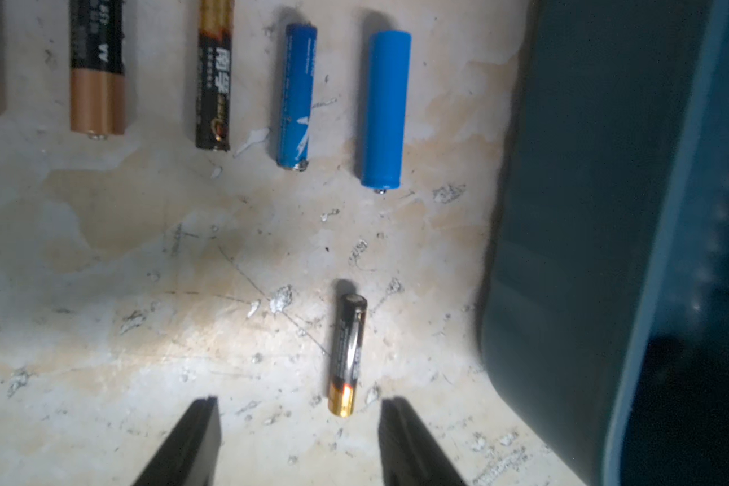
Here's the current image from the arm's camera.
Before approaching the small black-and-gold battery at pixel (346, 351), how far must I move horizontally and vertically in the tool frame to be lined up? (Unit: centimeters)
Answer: Move the gripper 1.3 centimeters to the right and 2.1 centimeters down.
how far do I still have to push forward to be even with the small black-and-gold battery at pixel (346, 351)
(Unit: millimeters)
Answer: Estimated 39 millimeters.
